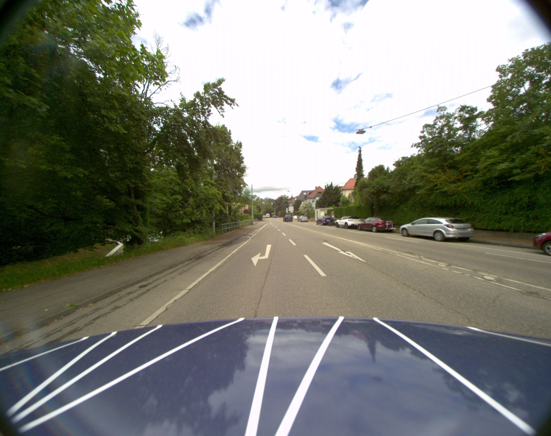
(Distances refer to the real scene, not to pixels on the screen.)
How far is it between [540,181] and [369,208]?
1471 cm

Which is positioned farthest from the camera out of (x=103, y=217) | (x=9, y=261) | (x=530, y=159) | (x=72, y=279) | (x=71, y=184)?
(x=9, y=261)

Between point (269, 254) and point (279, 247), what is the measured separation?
5.34 feet

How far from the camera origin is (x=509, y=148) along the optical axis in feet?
34.5

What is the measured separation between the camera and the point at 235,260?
26.4 ft

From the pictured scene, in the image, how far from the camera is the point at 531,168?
9.04m

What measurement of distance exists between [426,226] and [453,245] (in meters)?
2.24

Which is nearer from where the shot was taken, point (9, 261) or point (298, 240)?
point (298, 240)

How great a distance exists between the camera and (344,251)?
356 inches

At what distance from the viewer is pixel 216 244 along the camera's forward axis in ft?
42.3

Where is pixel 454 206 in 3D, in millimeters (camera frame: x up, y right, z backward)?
(960, 12868, -14027)

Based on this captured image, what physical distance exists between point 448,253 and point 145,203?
1422cm

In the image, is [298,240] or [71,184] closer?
[71,184]

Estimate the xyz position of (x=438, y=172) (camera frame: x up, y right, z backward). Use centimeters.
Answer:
(348, 1199, -1429)

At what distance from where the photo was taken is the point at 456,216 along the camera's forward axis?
1383 centimetres

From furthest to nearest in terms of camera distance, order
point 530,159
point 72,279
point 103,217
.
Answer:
1. point 530,159
2. point 103,217
3. point 72,279

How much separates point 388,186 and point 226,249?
1636 cm

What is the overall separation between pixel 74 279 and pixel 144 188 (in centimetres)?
320

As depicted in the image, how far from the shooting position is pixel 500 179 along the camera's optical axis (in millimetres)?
11214

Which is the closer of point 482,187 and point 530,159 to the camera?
point 530,159

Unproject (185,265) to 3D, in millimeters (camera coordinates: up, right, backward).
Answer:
(-1767, -3555, -7519)

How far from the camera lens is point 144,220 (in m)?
10.0

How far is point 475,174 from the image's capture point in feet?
37.6
